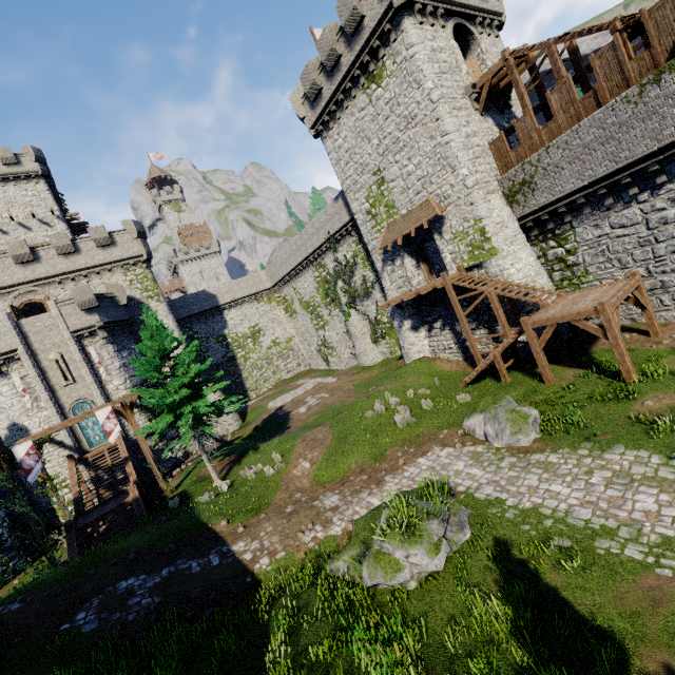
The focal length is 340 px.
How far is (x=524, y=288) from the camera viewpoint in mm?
18078

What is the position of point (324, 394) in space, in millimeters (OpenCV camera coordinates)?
(-1276, 5562, 32656)

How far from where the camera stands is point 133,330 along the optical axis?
31.0 m

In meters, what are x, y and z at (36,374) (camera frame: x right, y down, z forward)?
(-22.58, 2.81, 25.31)

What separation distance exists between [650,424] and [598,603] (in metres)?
6.61

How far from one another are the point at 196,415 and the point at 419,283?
55.9 feet

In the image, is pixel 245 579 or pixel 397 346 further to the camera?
pixel 397 346

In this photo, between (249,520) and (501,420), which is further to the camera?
(249,520)

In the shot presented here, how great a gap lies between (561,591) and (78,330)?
33008 mm

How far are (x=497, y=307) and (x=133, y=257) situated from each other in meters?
32.9

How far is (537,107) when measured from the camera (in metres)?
18.7

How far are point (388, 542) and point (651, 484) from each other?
22.4 ft

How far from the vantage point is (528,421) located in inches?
490

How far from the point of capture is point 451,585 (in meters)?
8.23

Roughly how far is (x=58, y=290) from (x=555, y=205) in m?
38.3

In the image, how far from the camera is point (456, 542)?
9250 mm

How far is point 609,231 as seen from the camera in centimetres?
1611

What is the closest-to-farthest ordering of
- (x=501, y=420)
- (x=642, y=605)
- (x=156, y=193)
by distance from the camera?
(x=642, y=605) → (x=501, y=420) → (x=156, y=193)

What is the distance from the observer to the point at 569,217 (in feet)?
56.7

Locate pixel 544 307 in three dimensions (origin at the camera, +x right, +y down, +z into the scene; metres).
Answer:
(9.86, -1.43, 16.06)

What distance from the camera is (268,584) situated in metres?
10.7

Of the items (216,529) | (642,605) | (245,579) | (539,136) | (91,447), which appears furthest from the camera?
(91,447)

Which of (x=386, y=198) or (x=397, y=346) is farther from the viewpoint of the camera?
(x=397, y=346)
